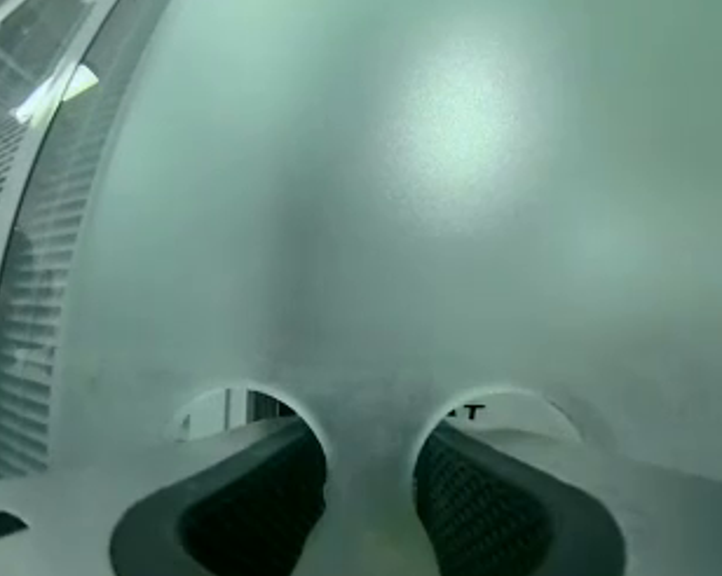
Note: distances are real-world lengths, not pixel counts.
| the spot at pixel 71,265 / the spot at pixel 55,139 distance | 24 centimetres |
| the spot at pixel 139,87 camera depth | 36 centimetres |
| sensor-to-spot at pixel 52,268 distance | 33 centimetres |
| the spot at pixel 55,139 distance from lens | 39 centimetres |
